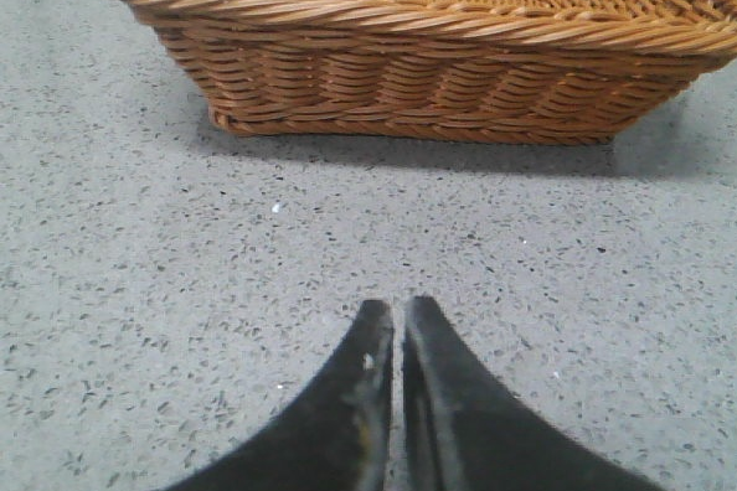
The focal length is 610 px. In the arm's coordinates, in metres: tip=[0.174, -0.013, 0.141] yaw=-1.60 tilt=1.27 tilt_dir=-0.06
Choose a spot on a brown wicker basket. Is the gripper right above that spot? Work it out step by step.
Brown wicker basket: at (422, 73)
Going straight down, the gripper lands at: (373, 474)
Gap right in the picture ≈ 0.009 m
Gap up in the picture ≈ 0.132 m
Picture right, in the arm's axes = (cos(yaw), sin(yaw)) = (cos(-1.60), sin(-1.60)) = (-0.029, -1.000)
Picture up, in the arm's axes = (-sin(yaw), cos(yaw)) = (1.000, -0.029)
Move = gap right × picture right + gap up × picture up = 0.009 × (-0.029, -1.000) + 0.132 × (1.000, -0.029) = (0.132, -0.013) m
Goal = tip + move = (0.174, -0.013) + (0.132, -0.013) = (0.306, -0.026) m
Length of the move = √(0.132² + (-0.013)²) = 0.133 m
Lined up (within 0.02 m)? 0.133 ≥ 0.02, so no
